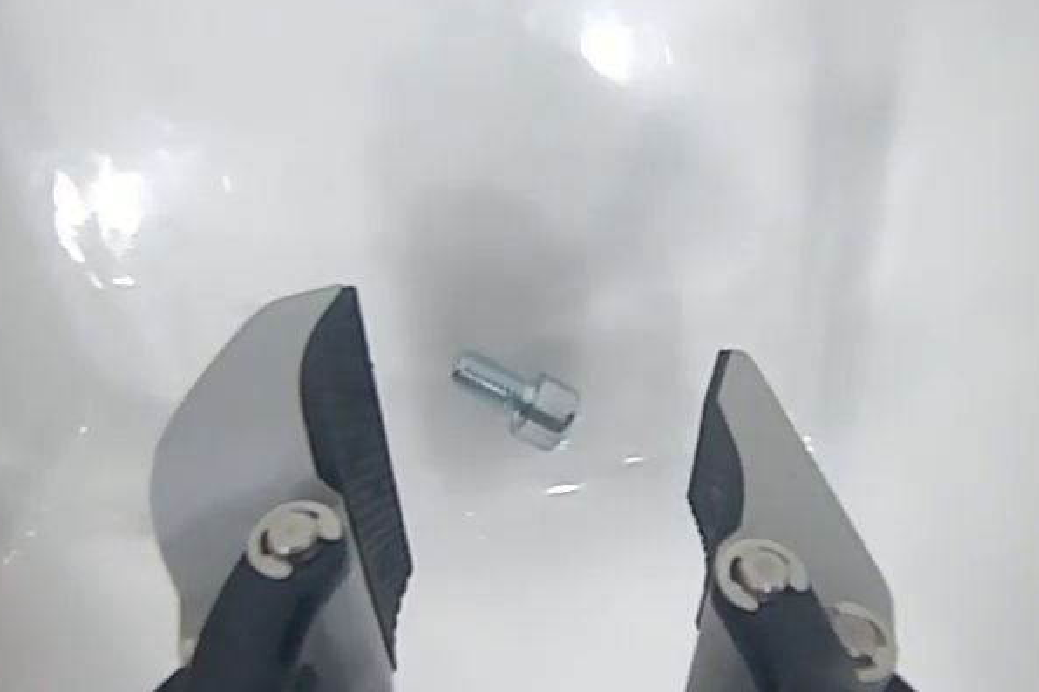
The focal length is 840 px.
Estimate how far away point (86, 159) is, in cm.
12.5
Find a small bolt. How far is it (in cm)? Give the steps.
Location: (516, 403)
Edge pixels: (452, 371), (571, 426)
Size in the image = √((571 - 452)² + (426 - 371)²) = 131 px
Physical size ≈ 2.4 cm
Distance = focal length · physical size / size in the image = 840 · 2.4 / 131 = 15.4 cm
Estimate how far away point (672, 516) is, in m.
0.18
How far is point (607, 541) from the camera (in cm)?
18.1
